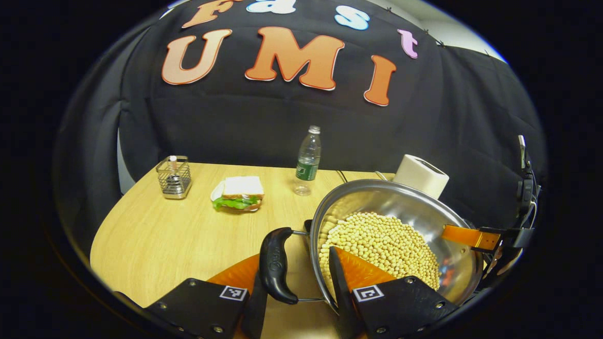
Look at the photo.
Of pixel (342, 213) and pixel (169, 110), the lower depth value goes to pixel (342, 213).
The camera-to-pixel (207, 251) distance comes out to 24.1 cm.
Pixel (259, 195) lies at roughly 38.3 cm from the camera.
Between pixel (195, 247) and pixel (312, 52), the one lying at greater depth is pixel (312, 52).
